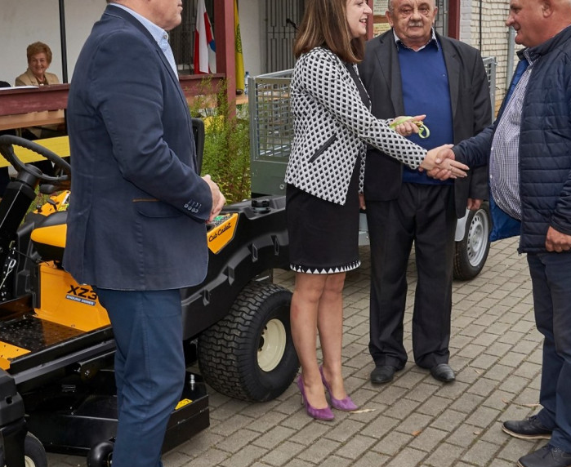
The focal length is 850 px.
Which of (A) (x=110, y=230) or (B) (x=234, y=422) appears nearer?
(A) (x=110, y=230)

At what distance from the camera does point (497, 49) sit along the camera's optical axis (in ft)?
51.0

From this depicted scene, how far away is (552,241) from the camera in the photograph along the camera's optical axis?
3319 millimetres

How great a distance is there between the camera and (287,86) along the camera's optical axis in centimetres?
588

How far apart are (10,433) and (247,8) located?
12.6 m

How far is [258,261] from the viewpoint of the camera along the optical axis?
410 centimetres

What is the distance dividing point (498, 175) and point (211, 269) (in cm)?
133

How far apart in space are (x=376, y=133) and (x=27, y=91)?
13.5 feet

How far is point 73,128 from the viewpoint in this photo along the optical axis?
2.72 metres

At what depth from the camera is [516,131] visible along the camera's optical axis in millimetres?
3569

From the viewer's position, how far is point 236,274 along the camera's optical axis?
13.0 feet

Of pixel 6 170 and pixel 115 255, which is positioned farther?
pixel 6 170

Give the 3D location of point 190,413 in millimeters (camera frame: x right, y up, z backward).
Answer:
(-396, -752, -3515)

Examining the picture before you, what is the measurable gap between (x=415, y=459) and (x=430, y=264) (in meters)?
1.15

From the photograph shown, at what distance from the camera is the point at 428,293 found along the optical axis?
4489 mm

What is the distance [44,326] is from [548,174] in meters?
2.23

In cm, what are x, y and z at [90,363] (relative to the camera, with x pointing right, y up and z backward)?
(-80, -53, -343)

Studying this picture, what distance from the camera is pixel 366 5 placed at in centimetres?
379

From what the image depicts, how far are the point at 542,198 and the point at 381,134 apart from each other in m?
0.77

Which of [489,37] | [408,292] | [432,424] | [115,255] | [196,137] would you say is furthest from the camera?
[489,37]

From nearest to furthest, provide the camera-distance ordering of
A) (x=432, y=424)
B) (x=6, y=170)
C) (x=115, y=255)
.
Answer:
(x=115, y=255) < (x=432, y=424) < (x=6, y=170)

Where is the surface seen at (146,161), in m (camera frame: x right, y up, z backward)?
(-0.42, 0.22, -2.57)

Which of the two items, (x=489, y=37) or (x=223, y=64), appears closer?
(x=223, y=64)
